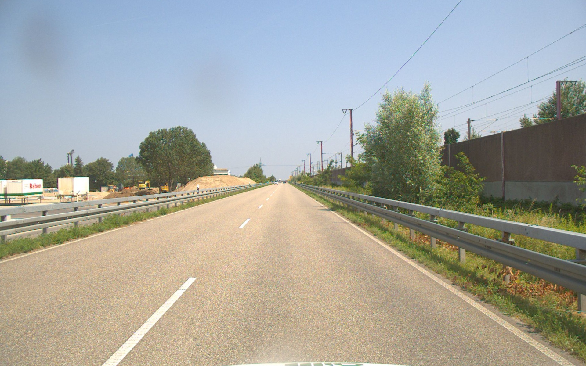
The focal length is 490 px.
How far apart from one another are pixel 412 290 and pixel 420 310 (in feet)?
3.48

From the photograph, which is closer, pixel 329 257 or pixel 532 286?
pixel 532 286

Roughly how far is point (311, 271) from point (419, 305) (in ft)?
8.09

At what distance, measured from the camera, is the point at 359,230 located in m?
15.1

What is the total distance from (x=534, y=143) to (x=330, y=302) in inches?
678

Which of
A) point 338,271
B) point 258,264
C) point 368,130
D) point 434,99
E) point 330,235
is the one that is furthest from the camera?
point 368,130

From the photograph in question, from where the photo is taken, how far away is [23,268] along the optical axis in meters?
8.64

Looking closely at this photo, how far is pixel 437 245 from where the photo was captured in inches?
461

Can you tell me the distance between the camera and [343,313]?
5729 mm

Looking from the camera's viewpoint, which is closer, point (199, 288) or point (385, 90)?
point (199, 288)

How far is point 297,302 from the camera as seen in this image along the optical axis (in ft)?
20.2

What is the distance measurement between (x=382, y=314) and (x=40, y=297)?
445 centimetres

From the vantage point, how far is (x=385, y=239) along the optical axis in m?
12.8

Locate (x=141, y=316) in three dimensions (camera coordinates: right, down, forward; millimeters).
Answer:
(-1746, 1451, 5498)

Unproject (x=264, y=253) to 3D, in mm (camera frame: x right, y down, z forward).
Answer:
(-690, 1459, 10205)

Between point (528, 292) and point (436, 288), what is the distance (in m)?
1.25

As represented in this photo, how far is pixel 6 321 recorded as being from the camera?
5.32 metres

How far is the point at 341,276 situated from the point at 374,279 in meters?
0.61

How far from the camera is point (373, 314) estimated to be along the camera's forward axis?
5.73m

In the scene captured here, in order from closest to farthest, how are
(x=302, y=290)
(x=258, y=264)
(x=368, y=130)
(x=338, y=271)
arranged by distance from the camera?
1. (x=302, y=290)
2. (x=338, y=271)
3. (x=258, y=264)
4. (x=368, y=130)

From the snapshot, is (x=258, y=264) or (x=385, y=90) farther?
(x=385, y=90)

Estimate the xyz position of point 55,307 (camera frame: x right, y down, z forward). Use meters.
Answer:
(-2.87, 1.44, 5.85)

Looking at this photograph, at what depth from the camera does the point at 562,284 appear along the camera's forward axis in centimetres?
619
